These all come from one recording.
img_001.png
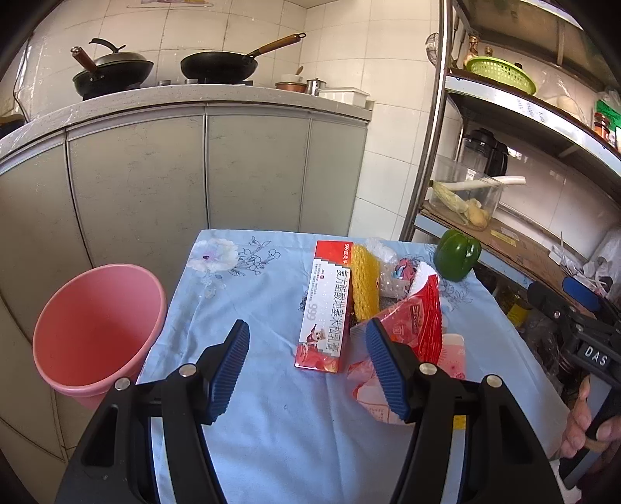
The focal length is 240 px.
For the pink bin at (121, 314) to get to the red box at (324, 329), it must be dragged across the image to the right.
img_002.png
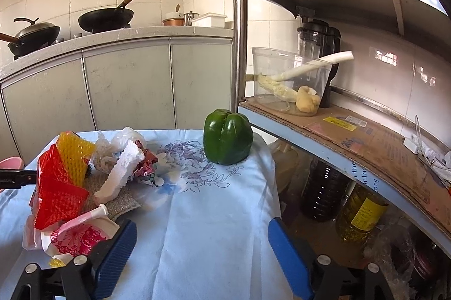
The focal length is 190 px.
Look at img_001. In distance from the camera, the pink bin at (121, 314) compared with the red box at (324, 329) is farther.
